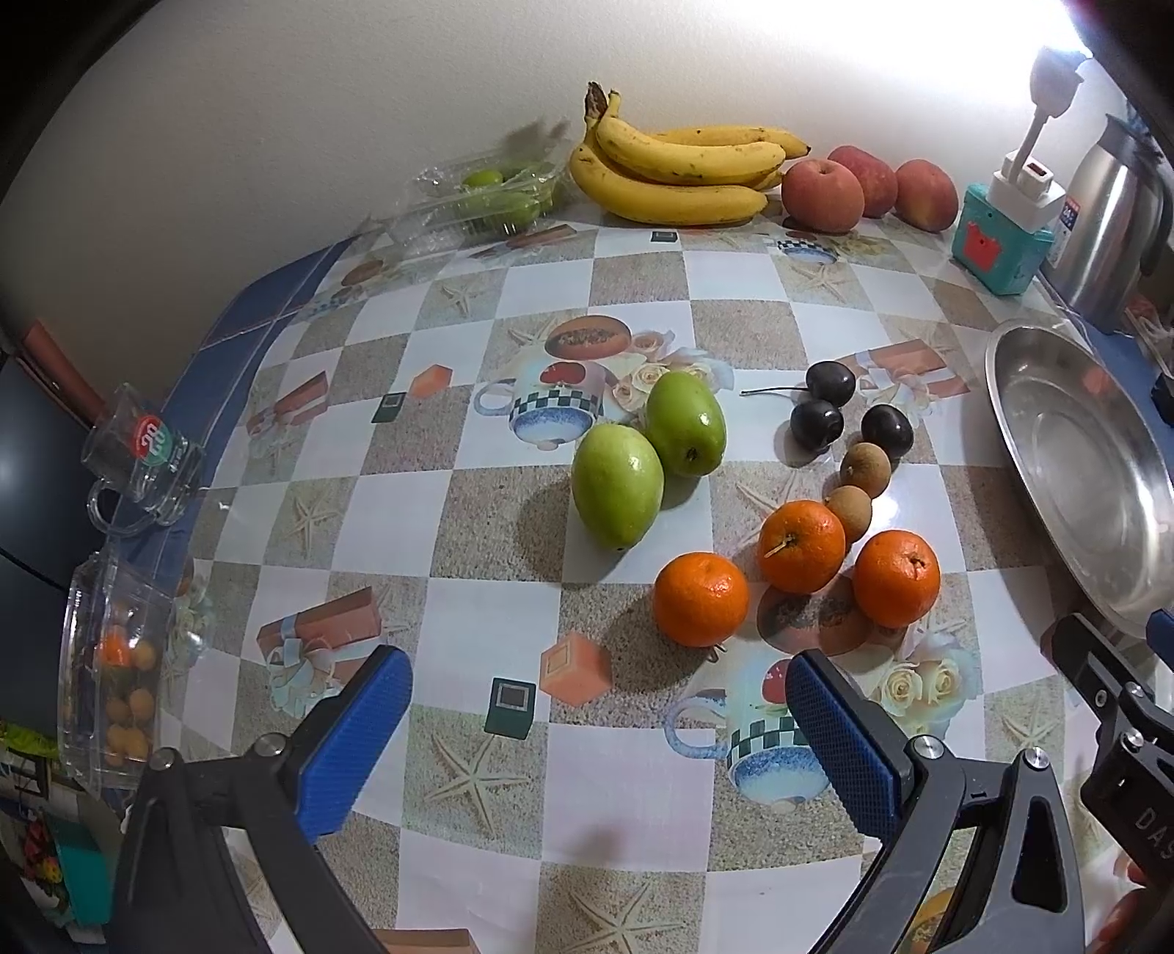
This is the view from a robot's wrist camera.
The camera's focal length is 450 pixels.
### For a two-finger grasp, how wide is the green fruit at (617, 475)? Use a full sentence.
To fit around the green fruit at (617, 475), the fingers should spread 1.5 inches.

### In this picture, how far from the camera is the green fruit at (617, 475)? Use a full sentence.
Relative to the camera, the green fruit at (617, 475) sits at a depth of 7.0 inches.

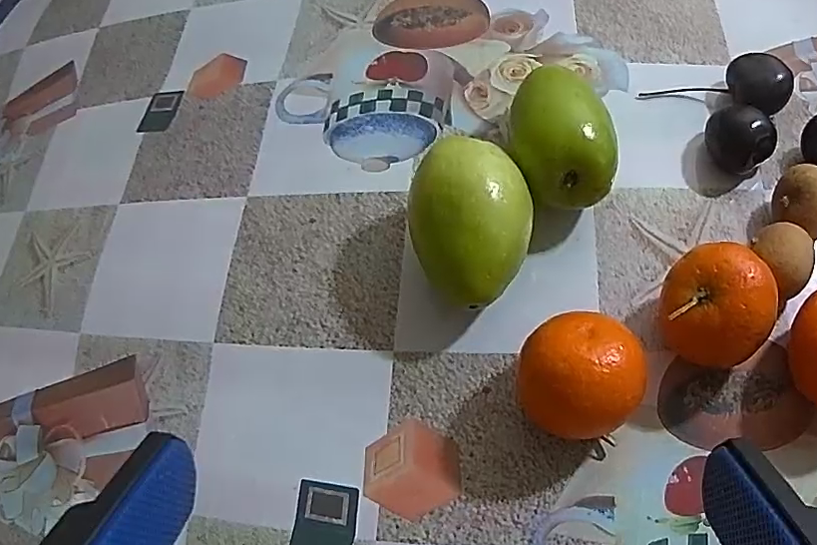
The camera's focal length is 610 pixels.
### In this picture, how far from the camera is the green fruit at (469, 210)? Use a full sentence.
Relative to the camera, the green fruit at (469, 210) sits at a depth of 7.0 inches.

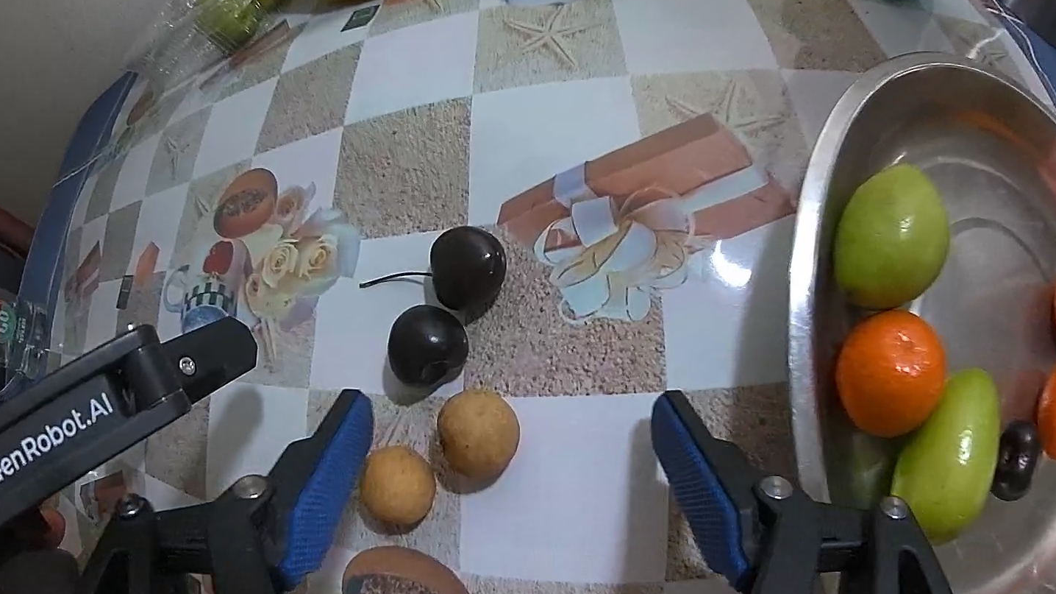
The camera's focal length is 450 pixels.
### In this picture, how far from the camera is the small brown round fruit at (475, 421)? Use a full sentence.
Relative to the camera, the small brown round fruit at (475, 421) sits at a depth of 4.7 inches.

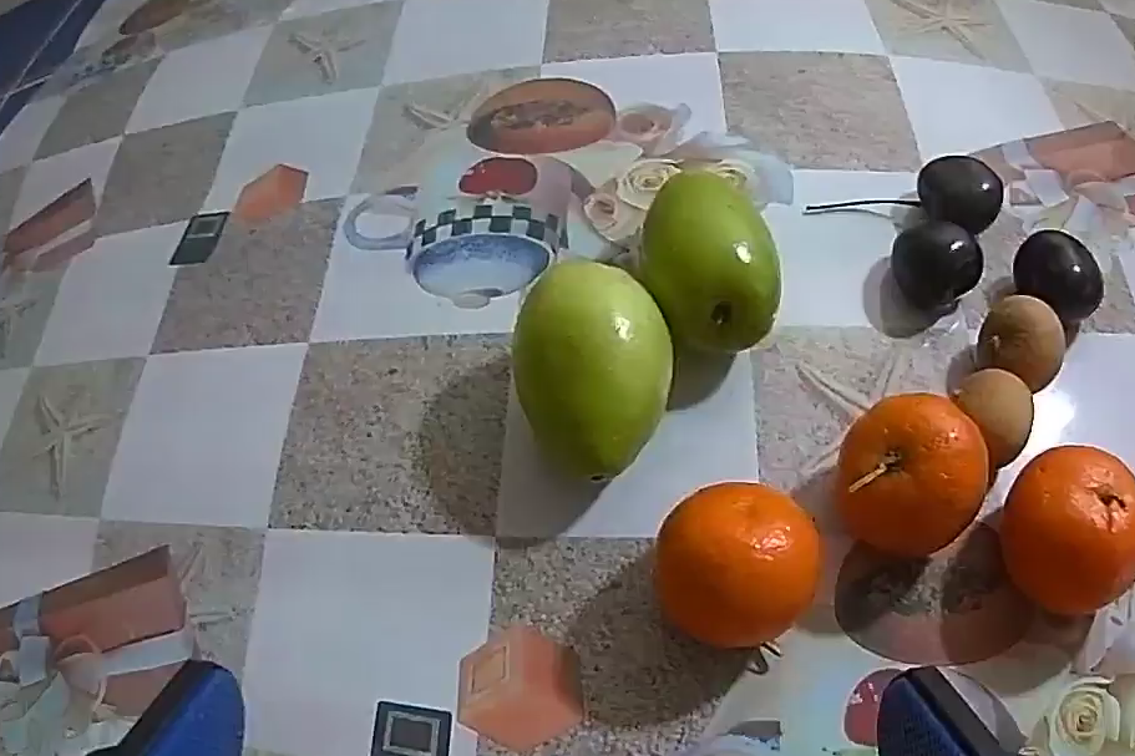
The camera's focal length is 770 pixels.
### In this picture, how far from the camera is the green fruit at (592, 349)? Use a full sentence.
Relative to the camera, the green fruit at (592, 349) sits at a depth of 6.8 inches.

